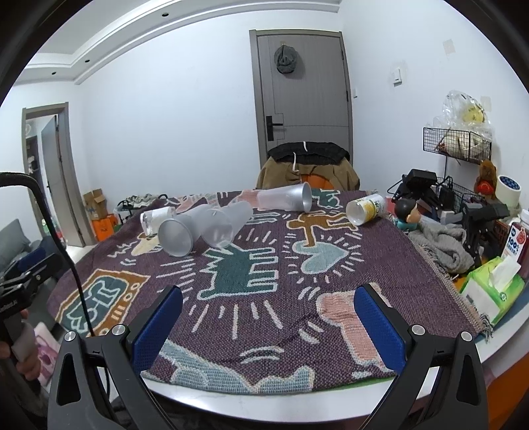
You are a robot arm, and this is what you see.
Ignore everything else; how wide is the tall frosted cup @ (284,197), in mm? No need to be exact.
67 mm.
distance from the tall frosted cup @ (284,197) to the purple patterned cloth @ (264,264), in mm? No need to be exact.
250 mm.
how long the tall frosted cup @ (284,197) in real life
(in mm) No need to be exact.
162 mm.
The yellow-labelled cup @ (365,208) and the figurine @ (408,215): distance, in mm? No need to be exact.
106 mm.
